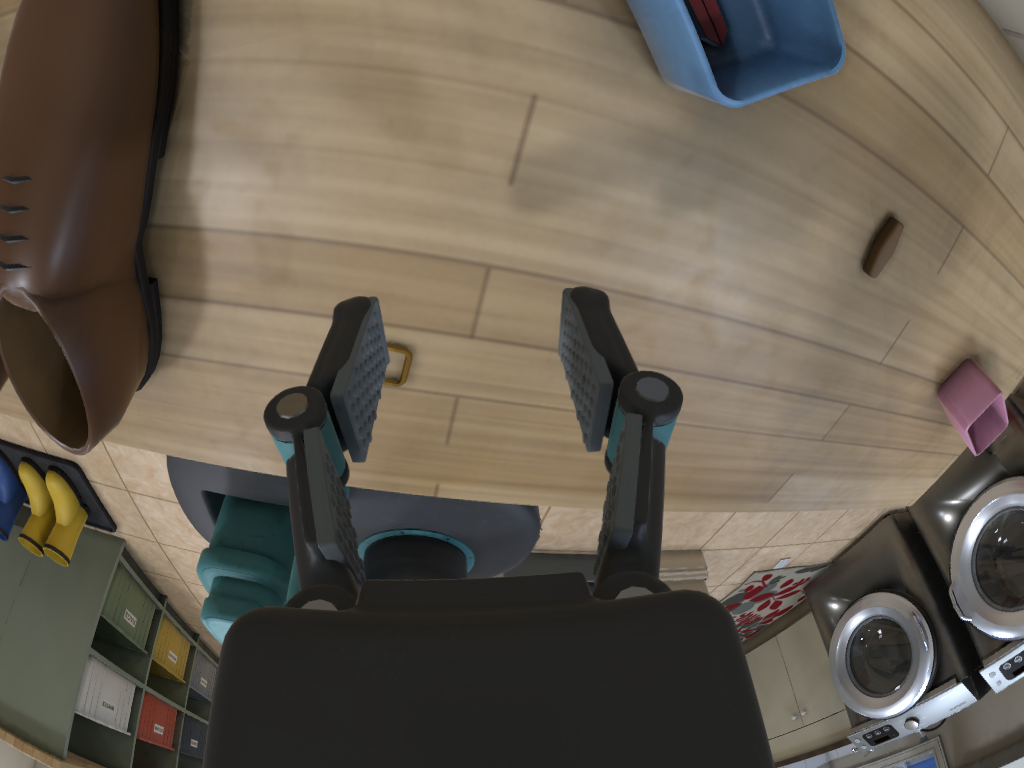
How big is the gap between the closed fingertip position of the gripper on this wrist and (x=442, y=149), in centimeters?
10.1

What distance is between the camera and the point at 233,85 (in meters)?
0.149

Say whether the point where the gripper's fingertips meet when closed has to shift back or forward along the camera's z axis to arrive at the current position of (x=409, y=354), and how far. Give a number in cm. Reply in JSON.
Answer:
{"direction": "forward", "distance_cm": 11.1}

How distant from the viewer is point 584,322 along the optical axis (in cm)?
12.4

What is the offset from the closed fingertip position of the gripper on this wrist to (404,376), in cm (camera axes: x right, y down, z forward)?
(-4.7, 0.6, 12.1)

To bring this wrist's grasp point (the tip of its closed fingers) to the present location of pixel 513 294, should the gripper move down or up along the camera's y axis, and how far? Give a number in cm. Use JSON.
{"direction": "up", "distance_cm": 3.4}

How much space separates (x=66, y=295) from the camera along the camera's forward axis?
13.7 centimetres

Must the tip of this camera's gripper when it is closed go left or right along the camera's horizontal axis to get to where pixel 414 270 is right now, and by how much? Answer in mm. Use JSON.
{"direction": "left", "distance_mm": 35}

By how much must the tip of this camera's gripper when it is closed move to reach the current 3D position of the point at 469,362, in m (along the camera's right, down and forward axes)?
(-0.012, -0.001, 0.123)

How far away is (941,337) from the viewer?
0.274 metres

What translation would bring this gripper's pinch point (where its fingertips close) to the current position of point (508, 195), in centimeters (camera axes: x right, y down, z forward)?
(1.0, -7.3, 6.3)

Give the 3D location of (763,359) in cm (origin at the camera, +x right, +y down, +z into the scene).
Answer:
(16.0, -1.6, 27.4)

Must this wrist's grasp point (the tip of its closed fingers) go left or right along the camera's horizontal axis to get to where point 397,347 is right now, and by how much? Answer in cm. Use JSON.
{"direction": "left", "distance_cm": 4.9}

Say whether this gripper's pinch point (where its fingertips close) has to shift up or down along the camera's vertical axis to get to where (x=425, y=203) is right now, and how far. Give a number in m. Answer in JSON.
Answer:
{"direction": "up", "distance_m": 0.069}

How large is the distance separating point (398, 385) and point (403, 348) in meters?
0.025

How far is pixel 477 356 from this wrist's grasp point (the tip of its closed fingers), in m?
0.121

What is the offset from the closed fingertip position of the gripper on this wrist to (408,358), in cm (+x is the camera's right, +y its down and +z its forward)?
(-4.3, -0.3, 11.3)

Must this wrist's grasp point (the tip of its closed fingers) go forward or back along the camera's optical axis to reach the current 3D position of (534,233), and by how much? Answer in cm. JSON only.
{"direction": "forward", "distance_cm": 7.6}
